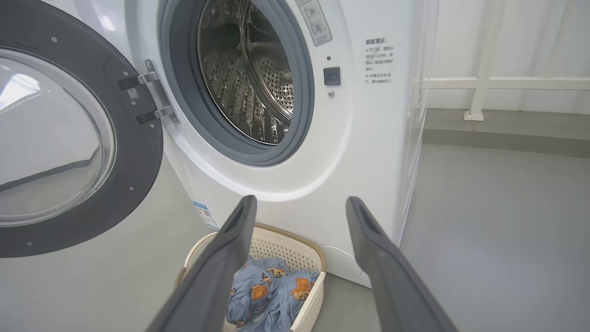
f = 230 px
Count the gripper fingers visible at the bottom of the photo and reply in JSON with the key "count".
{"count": 2}

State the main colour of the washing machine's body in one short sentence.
The washing machine's body is white.

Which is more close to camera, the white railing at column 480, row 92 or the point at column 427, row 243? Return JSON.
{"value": "point at column 427, row 243"}

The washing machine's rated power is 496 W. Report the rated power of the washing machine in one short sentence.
The washing machine's rated power is 496 W.

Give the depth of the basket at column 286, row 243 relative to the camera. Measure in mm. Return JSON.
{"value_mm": 553}

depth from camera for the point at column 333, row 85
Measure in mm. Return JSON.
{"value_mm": 314}

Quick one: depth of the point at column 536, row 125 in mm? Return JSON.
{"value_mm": 880}

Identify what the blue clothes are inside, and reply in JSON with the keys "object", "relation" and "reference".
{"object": "blue clothes", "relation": "in", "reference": "basket"}

